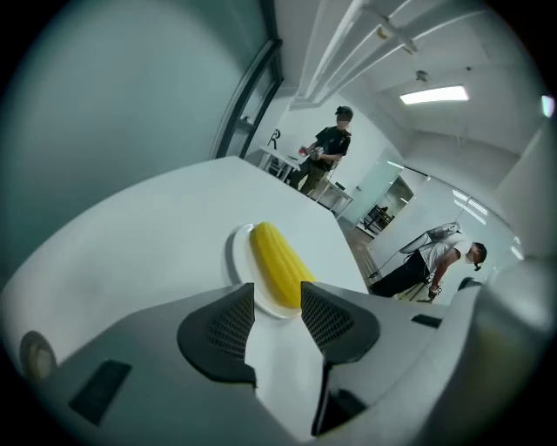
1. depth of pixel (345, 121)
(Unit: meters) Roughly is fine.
about 1.17 meters
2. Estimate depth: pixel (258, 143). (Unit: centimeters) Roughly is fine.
about 176 centimeters
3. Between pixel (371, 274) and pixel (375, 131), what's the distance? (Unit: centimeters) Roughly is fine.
about 300 centimeters
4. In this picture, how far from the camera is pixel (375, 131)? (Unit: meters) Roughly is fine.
about 2.18 meters
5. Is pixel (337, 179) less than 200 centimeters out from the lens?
no
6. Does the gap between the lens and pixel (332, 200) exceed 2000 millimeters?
yes
